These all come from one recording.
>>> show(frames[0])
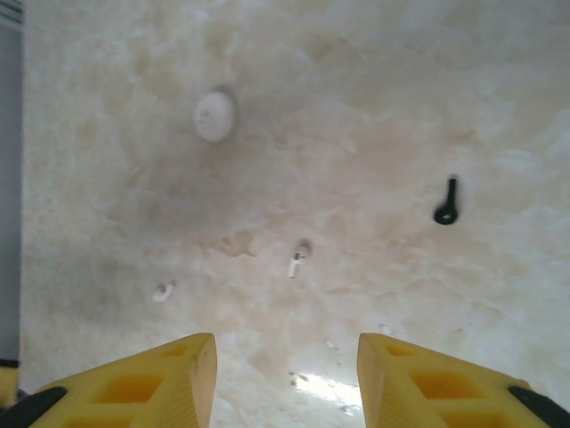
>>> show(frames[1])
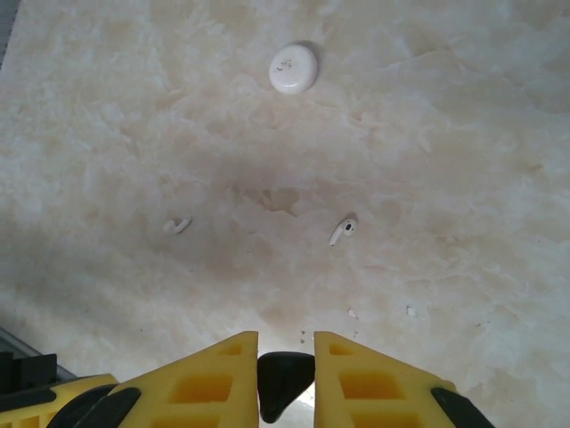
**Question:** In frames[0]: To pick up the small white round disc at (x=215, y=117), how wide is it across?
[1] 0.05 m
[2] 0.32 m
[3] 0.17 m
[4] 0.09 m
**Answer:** [1]

